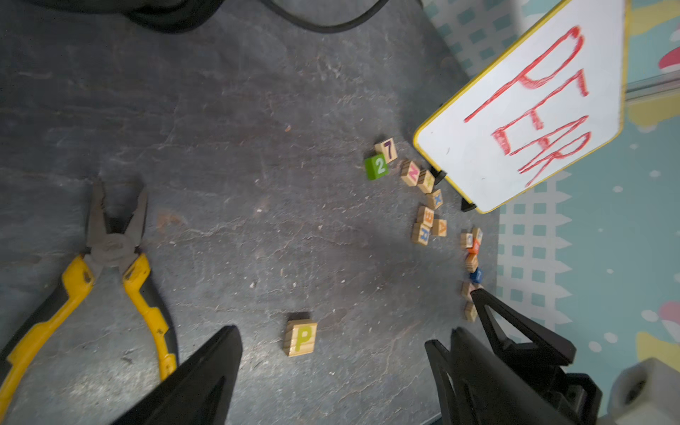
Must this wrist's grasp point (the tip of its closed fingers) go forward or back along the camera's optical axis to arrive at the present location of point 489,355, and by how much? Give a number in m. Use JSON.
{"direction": "back", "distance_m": 0.018}

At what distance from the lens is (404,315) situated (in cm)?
39.4

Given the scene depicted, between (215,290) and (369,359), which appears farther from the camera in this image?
(369,359)

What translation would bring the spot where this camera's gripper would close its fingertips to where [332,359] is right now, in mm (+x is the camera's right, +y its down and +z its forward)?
(-13, 128, 200)

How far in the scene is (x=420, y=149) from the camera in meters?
0.389

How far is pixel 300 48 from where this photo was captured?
0.905ft

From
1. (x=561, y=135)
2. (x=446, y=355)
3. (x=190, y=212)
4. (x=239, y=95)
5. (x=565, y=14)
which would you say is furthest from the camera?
(x=561, y=135)

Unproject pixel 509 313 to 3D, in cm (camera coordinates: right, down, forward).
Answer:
(15.0, 9.1, 21.4)

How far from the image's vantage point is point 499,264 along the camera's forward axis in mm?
740

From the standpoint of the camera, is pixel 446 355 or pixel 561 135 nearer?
pixel 446 355

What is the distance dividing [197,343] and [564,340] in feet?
1.025

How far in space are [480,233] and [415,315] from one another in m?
0.295

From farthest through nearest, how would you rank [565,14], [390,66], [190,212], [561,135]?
1. [561,135]
2. [390,66]
3. [565,14]
4. [190,212]

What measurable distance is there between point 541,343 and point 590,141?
46.1cm

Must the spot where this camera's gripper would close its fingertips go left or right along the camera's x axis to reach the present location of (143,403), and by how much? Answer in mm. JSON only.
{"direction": "left", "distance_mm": 50}

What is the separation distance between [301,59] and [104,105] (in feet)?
0.615

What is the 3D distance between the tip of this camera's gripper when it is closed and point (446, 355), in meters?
0.128

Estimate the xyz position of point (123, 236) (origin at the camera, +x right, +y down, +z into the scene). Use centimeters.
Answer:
(-15.0, 1.9, 16.2)

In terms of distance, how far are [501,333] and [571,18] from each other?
35.1cm

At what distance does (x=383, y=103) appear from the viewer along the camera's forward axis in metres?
0.372

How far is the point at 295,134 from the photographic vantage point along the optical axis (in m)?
0.269

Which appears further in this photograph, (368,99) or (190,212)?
(368,99)

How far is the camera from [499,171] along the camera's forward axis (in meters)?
0.471

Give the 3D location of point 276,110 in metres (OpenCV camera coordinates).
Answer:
(-0.071, -0.097, 0.254)

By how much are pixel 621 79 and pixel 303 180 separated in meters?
0.503

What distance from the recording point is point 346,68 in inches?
12.69

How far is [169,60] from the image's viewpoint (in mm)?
194
